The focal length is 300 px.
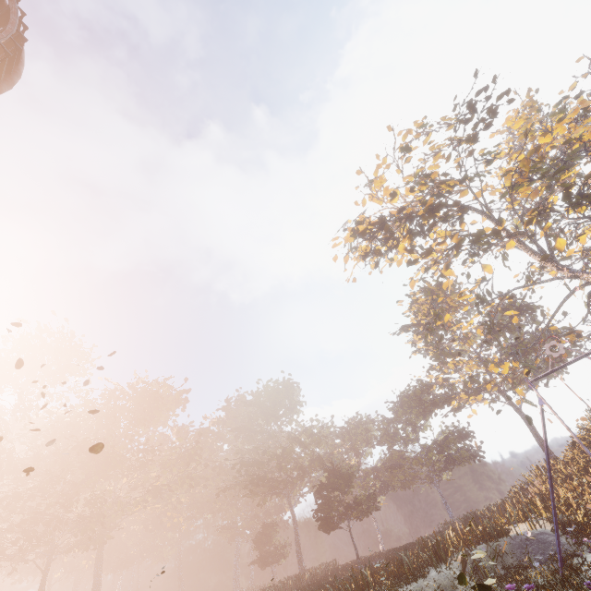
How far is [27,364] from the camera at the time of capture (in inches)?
1778

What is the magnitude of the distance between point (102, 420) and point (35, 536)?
15.5 meters

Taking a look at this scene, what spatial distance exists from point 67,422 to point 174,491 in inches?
822

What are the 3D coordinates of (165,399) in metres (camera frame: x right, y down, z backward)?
(-25.78, 20.64, -58.72)

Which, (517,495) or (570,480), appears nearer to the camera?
(570,480)

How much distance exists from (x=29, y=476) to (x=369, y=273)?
4451cm

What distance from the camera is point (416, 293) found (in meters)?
50.9

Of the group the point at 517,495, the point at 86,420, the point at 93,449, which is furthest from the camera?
the point at 86,420

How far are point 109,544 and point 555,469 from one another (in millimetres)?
72258

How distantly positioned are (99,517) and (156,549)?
35.5 m

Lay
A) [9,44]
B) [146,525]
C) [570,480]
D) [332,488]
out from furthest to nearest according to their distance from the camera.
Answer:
1. [146,525]
2. [332,488]
3. [570,480]
4. [9,44]

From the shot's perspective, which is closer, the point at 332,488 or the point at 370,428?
the point at 332,488

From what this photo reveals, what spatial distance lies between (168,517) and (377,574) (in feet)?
185

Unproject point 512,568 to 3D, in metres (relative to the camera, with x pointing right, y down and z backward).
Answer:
(10.20, 12.80, -13.86)

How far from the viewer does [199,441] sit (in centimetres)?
4978

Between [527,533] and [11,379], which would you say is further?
[11,379]

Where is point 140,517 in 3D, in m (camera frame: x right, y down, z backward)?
(-31.03, 44.55, -59.28)

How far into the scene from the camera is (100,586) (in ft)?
132

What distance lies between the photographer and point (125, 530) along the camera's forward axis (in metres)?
58.0

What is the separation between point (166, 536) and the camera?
210 feet

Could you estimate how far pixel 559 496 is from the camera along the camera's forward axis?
18828 mm

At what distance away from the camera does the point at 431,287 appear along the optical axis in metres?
49.0

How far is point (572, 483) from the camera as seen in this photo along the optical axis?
2095cm
